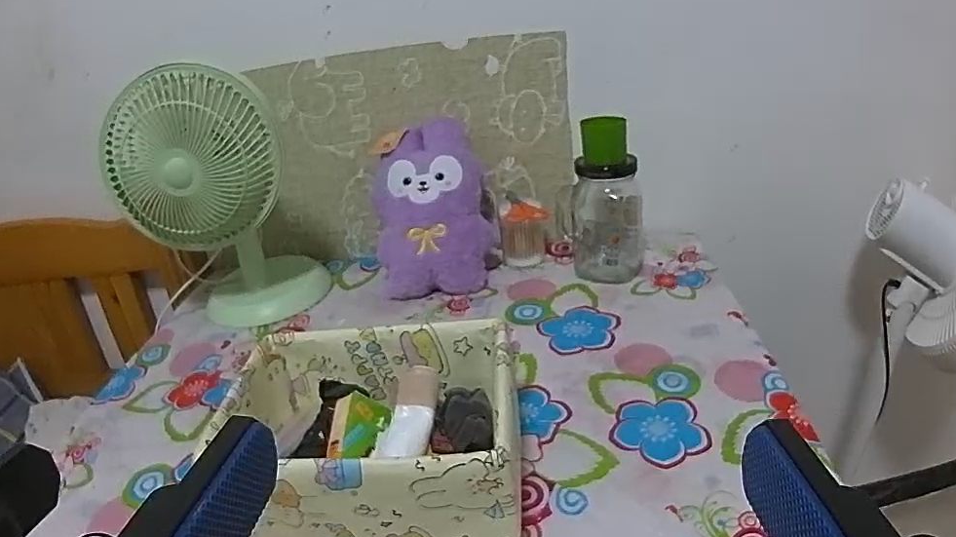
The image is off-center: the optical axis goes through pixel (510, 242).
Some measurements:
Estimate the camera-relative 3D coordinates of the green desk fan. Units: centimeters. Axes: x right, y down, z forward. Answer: (-32.6, -11.0, 54.8)
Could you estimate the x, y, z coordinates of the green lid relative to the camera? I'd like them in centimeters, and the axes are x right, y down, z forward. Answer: (10.1, -13.1, 63.5)
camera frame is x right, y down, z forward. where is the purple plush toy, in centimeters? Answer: (-8.5, -2.3, 68.5)
